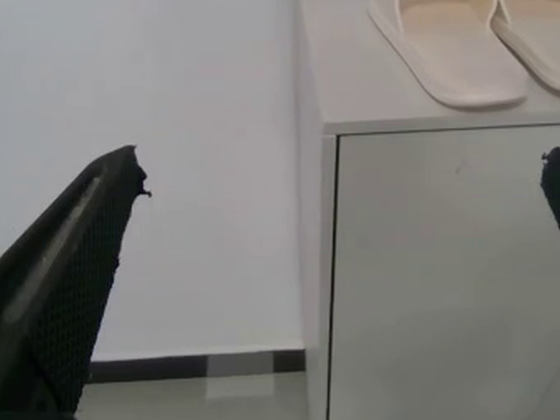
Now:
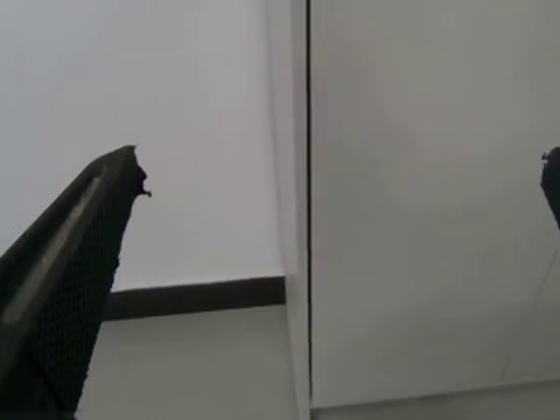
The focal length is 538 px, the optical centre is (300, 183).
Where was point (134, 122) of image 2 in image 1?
[174, 228]
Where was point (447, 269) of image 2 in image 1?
[446, 396]
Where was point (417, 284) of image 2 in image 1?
[420, 406]
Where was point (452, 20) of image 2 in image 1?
[453, 248]
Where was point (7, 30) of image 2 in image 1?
[68, 159]
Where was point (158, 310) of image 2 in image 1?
[188, 371]
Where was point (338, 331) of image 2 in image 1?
out of view
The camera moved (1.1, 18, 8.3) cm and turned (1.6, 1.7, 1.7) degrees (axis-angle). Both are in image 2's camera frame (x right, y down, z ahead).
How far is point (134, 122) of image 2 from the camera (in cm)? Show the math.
Same point in image 1: (174, 228)
Lens distortion: small
With the camera's turn undone = (174, 228) rotated by (-1.6, -1.7, -1.7) degrees = (158, 248)
Shift in y = 248 - 122 = 126 px
Pixels from centre = 248 - 183 = 65 px
Depth = (focal length * move down - pixels from centre * move ahead) / shift = (538 * 18 - 65 * 8.3) / 126 = (9684 - 539.5) / 126 = 9144.5 / 126 = 72.6 cm
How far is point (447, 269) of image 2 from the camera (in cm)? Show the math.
Same point in image 1: (446, 396)
Lens distortion: small
With the camera's turn undone = (446, 396) rotated by (-1.6, -1.7, -1.7) degrees = (437, 408)
Shift in y = 408 - 269 = 139 px
Pixels from centre = 408 - 183 = 225 px
Depth = (focal length * move down - pixels from centre * move ahead) / shift = (538 * 18 - 225 * 8.3) / 139 = (9684 - 1867.5) / 139 = 7816.5 / 139 = 56.2 cm
